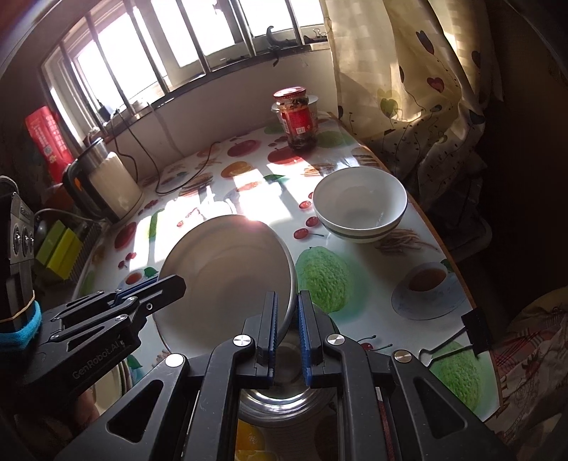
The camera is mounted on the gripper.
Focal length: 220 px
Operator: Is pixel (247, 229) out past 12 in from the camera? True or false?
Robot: False.
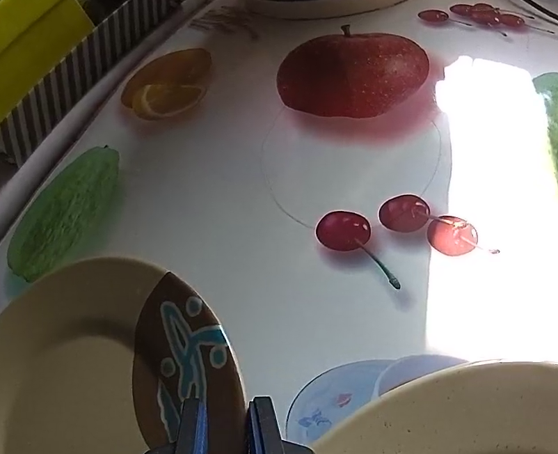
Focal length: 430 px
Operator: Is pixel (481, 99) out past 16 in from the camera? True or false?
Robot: False.
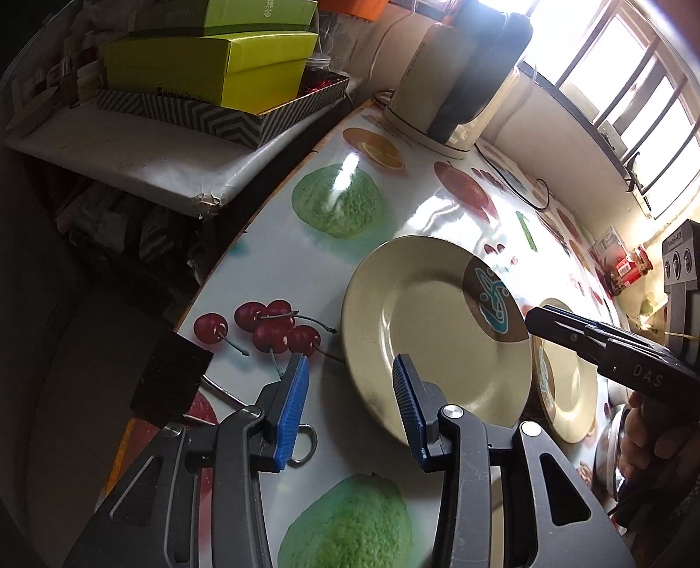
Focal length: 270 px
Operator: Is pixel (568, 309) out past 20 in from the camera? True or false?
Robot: False.
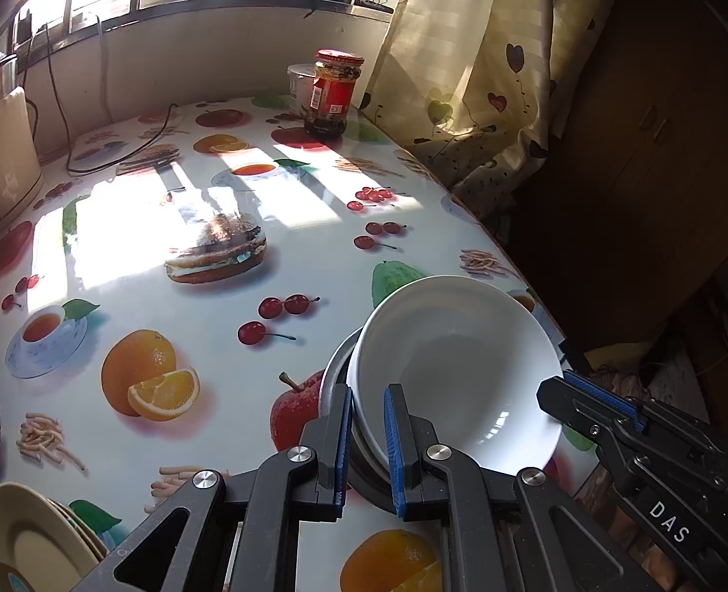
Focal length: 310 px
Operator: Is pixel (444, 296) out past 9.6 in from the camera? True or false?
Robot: False.
